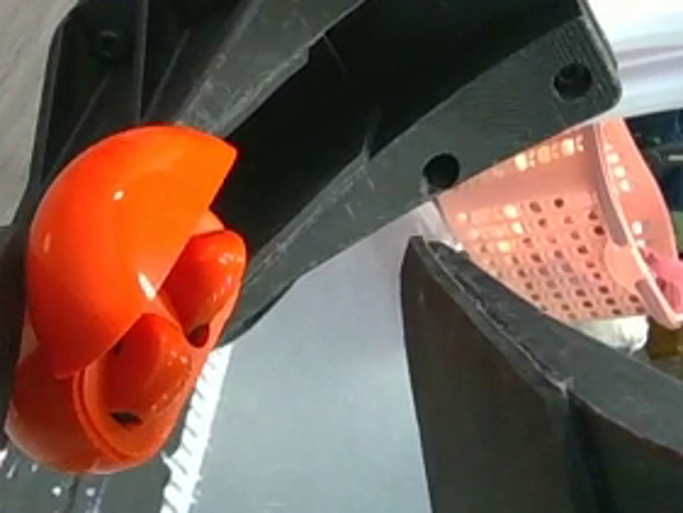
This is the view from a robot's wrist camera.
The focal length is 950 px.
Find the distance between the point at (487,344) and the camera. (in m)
0.106 m
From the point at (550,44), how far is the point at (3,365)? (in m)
0.122 m
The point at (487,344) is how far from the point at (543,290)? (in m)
0.925 m
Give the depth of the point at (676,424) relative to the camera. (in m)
0.080 m
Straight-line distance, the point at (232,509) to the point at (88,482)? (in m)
0.120 m
